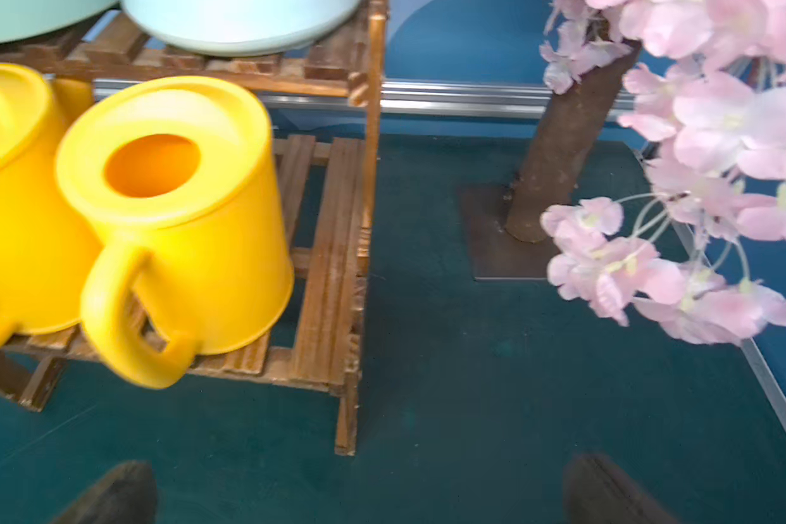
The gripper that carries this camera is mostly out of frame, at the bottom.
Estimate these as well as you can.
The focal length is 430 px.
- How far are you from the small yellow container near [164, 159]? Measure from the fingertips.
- Looks like 17.3 cm.
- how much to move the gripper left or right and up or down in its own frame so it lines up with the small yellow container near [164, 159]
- Go 9.2 cm to the left and 3.3 cm up.
